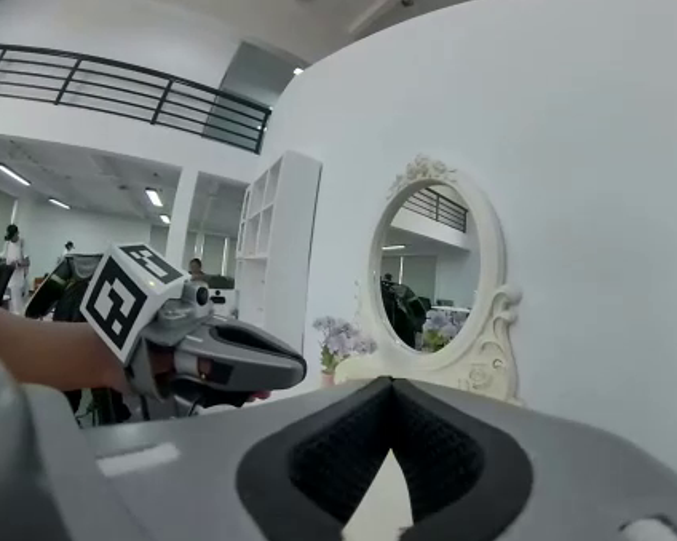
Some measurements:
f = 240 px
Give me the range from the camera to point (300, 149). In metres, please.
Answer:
About 1.883 metres.
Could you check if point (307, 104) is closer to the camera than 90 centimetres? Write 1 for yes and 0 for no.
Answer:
0
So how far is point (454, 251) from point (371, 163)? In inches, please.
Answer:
About 24.0 inches.
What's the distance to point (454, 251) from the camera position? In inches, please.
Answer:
About 26.6 inches.
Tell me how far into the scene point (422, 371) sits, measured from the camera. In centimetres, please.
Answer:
About 67.1 centimetres.
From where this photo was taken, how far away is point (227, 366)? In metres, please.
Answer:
About 0.183 metres.
